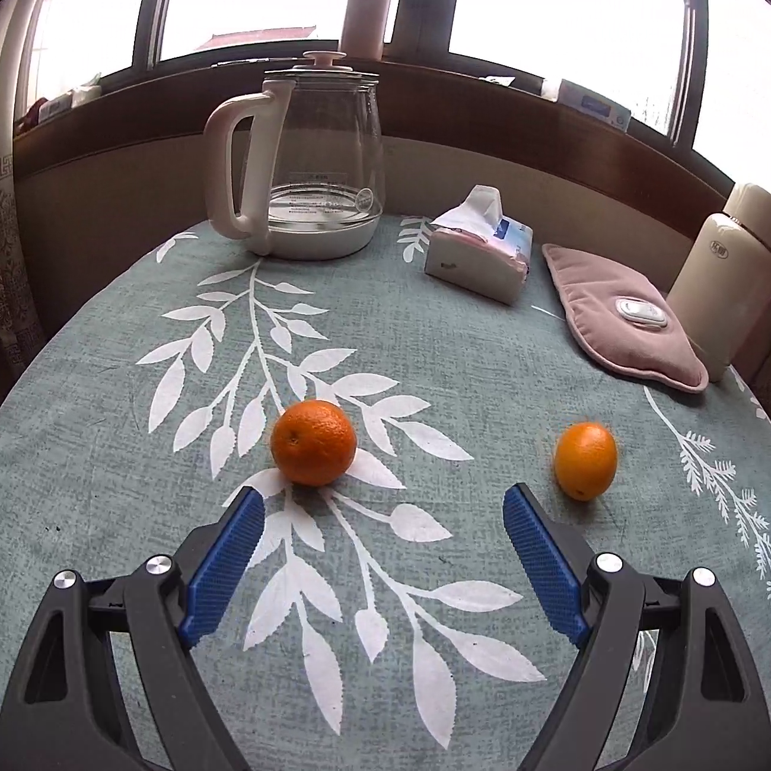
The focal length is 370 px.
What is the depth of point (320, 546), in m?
0.147
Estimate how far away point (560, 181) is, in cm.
43.3
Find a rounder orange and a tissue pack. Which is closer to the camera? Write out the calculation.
Rounder orange: pixel (313, 442), depth: about 15.1 cm
Tissue pack: pixel (478, 249), depth: about 29.9 cm
Compare the depths: 15.1 < 29.9
Answer: rounder orange
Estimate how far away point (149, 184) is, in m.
0.441
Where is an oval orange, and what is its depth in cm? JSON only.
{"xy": [586, 459], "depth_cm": 16.6}
